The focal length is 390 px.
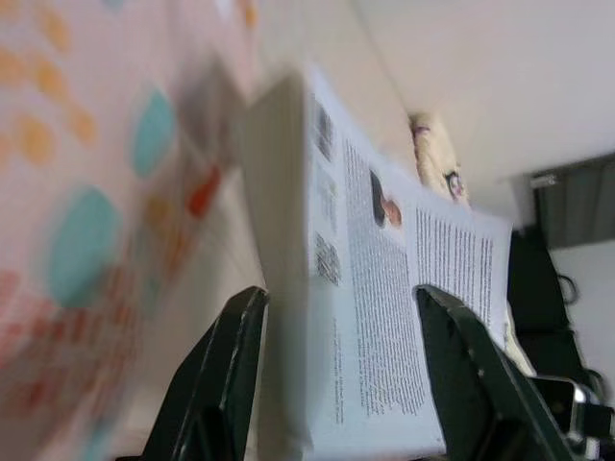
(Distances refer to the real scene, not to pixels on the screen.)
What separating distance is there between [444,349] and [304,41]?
1.941 feet

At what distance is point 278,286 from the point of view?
0.422 feet

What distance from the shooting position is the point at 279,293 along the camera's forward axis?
127 mm

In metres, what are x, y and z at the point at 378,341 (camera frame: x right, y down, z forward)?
(0.028, 0.047, 0.166)

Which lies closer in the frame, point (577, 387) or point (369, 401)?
point (369, 401)

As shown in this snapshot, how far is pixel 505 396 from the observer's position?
0.230 feet

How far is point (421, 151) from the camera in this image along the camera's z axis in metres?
1.043

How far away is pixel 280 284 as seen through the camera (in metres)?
0.129

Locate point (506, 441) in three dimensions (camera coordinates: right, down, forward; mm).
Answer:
(34, 37, 68)

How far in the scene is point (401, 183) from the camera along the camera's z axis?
225 mm

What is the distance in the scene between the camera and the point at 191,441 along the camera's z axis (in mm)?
65

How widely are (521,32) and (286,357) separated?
1.075 m

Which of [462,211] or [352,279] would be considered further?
[462,211]

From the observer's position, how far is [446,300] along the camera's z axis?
100mm

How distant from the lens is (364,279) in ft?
0.565

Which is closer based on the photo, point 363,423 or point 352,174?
point 363,423

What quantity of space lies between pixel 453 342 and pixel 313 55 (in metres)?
0.610

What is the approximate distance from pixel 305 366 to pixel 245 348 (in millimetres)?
37

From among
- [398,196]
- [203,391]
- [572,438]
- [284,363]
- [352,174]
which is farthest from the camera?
[572,438]

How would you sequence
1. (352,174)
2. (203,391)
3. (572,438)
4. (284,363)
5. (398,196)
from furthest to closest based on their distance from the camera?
(572,438) > (398,196) > (352,174) > (284,363) > (203,391)

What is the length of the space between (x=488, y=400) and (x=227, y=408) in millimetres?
47

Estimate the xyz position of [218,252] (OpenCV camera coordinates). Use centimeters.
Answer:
(-7.2, 1.8, 30.8)

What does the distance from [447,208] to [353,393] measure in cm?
14.5
